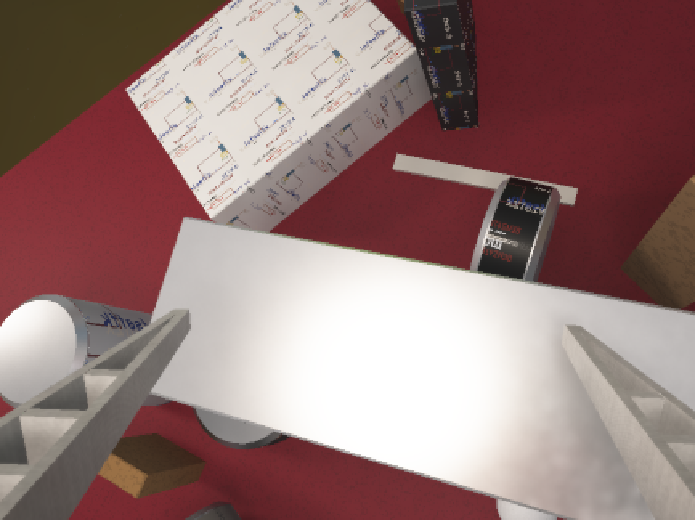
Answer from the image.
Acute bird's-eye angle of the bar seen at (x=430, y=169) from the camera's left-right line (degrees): 18
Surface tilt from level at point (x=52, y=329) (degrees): 0
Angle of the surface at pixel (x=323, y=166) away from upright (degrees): 0
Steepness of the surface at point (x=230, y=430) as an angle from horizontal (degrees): 1
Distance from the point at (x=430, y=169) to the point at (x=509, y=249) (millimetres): 127
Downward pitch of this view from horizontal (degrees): 68
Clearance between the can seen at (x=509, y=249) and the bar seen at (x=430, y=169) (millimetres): 19
